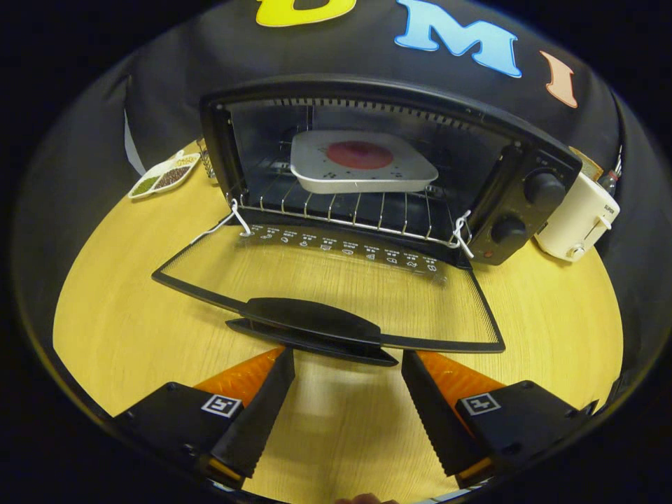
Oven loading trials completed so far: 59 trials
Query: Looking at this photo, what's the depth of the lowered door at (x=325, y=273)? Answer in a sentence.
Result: The lowered door at (x=325, y=273) appears at a camera distance of 21.5 cm.
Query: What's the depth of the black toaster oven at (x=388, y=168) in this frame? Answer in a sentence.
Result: The photo places the black toaster oven at (x=388, y=168) at a depth of 22.3 cm.
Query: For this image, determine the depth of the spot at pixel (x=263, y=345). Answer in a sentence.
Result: The spot at pixel (x=263, y=345) is at a depth of 16.2 cm.
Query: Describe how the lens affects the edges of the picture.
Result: The wide fisheye view bends the scene and leaves the corners dark.
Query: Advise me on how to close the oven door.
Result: Lift the door by its black handle and swing it up gently, keeping the gripper clear of the hinges.
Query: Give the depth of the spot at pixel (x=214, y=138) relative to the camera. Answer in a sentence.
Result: Looking through the camera, the spot at pixel (x=214, y=138) is about 15.4 cm away.
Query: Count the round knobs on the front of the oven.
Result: There are two round knobs on the oven.
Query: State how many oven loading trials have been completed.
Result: 59 trials have been completed.
